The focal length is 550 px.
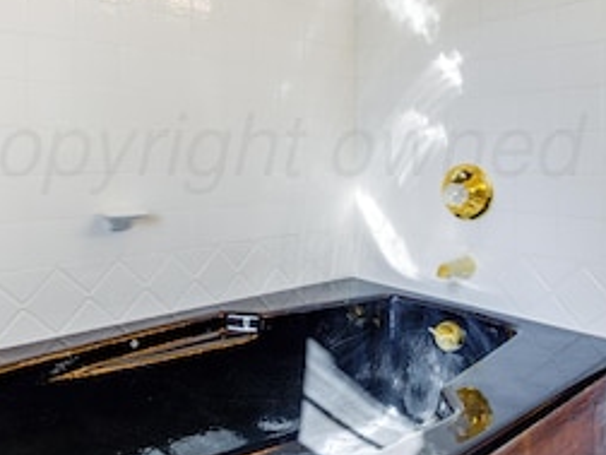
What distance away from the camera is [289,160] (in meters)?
1.99

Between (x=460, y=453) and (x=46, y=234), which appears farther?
(x=46, y=234)

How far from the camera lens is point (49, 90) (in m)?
1.42

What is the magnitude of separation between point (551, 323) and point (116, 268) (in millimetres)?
1264

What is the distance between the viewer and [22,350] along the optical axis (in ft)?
4.69

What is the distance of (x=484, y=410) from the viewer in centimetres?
113

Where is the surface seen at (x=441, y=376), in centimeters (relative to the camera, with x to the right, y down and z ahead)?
(41, 42, 175)

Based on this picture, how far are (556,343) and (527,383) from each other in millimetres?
309

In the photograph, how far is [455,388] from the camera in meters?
1.24

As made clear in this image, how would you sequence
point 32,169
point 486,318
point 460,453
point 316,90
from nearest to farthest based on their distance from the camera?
point 460,453, point 32,169, point 486,318, point 316,90

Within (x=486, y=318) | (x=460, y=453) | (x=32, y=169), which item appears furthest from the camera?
(x=486, y=318)

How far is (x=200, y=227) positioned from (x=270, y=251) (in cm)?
30

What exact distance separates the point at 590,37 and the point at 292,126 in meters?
0.98

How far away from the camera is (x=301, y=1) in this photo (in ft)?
6.37

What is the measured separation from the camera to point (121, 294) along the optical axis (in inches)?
64.2

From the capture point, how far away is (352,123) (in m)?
2.17

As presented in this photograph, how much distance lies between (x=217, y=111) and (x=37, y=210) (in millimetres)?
625

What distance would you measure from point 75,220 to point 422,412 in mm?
1176

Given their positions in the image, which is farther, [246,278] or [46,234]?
[246,278]

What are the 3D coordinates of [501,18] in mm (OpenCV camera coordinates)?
(617, -668, 1672)

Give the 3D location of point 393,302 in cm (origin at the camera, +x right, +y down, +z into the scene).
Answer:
(30, 23, 195)

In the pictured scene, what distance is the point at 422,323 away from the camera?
1.87 m
